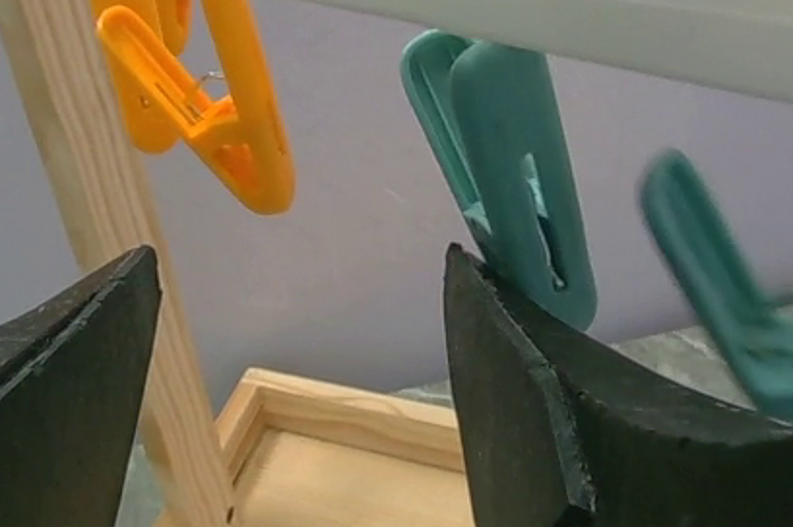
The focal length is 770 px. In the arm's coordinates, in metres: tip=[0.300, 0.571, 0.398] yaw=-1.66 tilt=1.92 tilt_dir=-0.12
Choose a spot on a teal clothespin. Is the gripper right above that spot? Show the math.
Teal clothespin: at (483, 99)
Where the gripper would land: (295, 269)
Offset right in the picture ≈ 0.033 m
Offset up in the picture ≈ -0.019 m (measured in the arm's xy plane; from this camera angle, the point appears above the landing spot)
Picture right, in the arm's axes = (cos(yaw), sin(yaw)) = (cos(-1.66), sin(-1.66)) = (-0.089, -0.996)
Picture up, in the arm's axes = (-sin(yaw), cos(yaw)) = (0.996, -0.089)
Move = offset right × picture right + offset up × picture up = 0.033 × (-0.089, -0.996) + (-0.019) × (0.996, -0.089) = (-0.022, -0.031) m
Target = tip + move = (0.300, 0.571) + (-0.022, -0.031) = (0.278, 0.540) m
Distance to move = √((-0.022)² + (-0.031)²) = 0.038 m
Lined up (within 0.02 m)? 0.038 ≥ 0.02, so no
